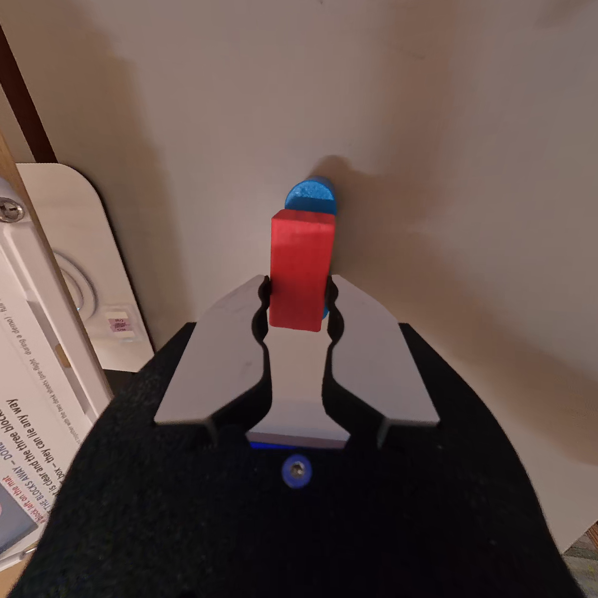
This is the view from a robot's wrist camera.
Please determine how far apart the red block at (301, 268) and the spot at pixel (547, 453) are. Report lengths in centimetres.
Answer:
Roughly 37 centimetres
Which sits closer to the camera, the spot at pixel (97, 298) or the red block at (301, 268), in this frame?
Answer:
The red block at (301, 268)
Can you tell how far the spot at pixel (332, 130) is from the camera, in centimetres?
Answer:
Roughly 17 centimetres
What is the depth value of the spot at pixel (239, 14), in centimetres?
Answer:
Roughly 15 centimetres
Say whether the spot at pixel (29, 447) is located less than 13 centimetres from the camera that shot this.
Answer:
No
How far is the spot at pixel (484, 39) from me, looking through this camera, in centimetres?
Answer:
Roughly 14 centimetres
